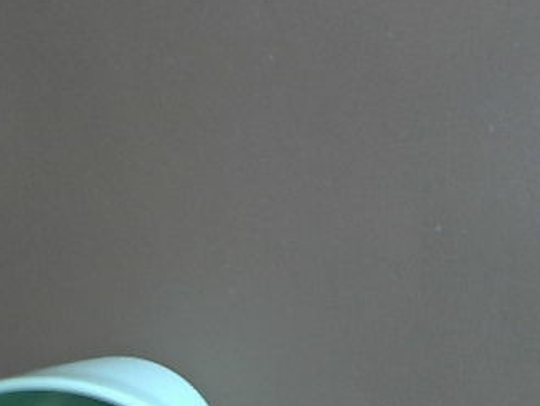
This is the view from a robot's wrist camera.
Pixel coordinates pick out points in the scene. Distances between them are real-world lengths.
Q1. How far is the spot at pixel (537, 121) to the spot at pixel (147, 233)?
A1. ~114 millimetres

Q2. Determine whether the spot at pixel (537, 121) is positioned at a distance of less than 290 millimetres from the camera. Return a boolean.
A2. true

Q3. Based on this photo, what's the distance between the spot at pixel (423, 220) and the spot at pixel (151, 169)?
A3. ~77 millimetres

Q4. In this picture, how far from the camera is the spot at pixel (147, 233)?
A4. ~212 millimetres

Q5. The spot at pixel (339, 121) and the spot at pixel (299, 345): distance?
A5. ~63 millimetres

